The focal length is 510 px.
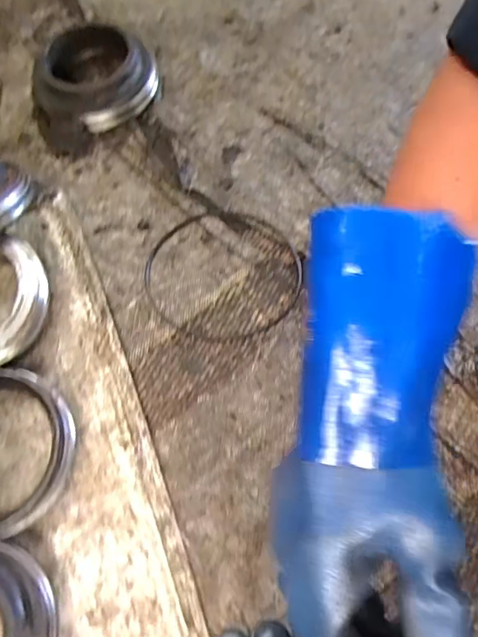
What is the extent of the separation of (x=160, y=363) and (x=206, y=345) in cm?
5.2

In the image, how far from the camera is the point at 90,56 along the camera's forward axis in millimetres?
687

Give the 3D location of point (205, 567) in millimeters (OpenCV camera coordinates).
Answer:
(-31, 227, 463)

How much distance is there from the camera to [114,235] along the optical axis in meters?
0.59

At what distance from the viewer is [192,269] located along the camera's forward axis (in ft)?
1.90

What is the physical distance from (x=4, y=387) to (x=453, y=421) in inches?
18.03

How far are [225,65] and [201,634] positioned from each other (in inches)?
26.30

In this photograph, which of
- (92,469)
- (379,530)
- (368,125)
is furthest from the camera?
(368,125)

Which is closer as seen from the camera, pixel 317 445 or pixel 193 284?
pixel 317 445

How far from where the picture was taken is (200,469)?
0.50m

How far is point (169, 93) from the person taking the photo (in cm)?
67.2

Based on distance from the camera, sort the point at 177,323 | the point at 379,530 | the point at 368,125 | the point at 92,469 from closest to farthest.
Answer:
the point at 379,530 → the point at 92,469 → the point at 177,323 → the point at 368,125

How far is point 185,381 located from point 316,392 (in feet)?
0.99

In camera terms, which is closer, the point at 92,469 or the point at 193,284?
the point at 92,469

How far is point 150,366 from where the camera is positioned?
53.5 cm

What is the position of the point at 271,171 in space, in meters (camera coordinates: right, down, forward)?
(0.040, -0.181, 0.626)

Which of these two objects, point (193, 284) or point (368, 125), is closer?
point (193, 284)

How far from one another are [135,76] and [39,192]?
19.4 centimetres

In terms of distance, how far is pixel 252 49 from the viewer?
698 mm

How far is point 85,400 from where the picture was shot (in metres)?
0.53

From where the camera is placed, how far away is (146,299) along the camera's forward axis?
56.2cm

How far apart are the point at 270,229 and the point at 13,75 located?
43.8cm

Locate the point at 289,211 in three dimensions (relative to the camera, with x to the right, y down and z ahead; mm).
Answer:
(59, -125, 596)
